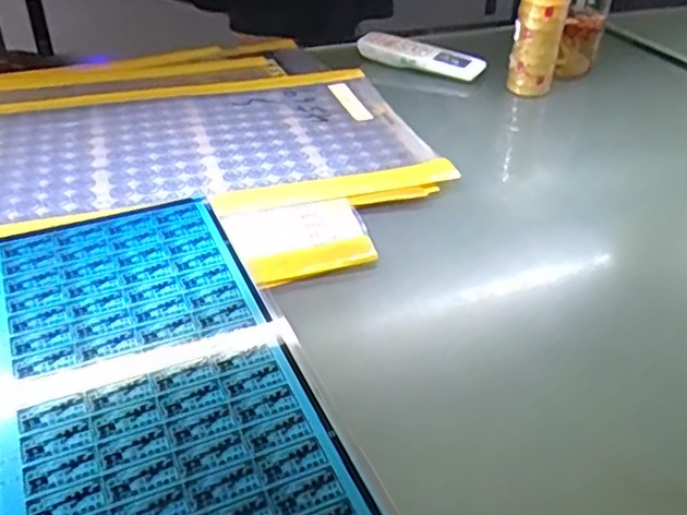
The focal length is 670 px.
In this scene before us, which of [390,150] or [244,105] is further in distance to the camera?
[244,105]

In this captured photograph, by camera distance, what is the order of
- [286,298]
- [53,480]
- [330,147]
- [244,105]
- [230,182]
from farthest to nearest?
[286,298] > [244,105] > [330,147] > [230,182] > [53,480]

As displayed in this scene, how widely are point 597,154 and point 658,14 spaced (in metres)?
0.333

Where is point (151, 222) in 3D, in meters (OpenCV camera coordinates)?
(-0.153, -0.028, 0.532)

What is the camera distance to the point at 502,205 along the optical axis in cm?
83.8

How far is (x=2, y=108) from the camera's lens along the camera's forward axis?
2.240 feet

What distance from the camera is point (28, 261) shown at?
486 mm

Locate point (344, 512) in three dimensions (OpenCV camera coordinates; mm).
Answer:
(0, 130, 341)

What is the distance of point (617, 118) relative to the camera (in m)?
0.794

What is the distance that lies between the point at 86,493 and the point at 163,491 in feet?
0.127

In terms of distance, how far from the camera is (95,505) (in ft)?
1.114

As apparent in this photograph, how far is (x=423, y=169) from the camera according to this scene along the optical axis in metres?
0.615

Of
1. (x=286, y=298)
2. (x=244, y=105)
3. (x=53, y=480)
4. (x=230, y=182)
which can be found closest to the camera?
(x=53, y=480)

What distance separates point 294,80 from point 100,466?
21.59 inches

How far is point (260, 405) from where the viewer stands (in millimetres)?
395

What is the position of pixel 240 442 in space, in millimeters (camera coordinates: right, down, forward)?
(-58, 103, 374)

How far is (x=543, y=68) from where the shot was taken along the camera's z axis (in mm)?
760

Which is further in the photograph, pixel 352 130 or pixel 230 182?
pixel 352 130

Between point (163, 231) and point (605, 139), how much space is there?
0.545 metres

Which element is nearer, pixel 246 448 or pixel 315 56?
pixel 246 448

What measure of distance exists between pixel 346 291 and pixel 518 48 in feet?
1.182

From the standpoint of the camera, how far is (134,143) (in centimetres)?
63.7

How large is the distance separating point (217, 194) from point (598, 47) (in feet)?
1.733
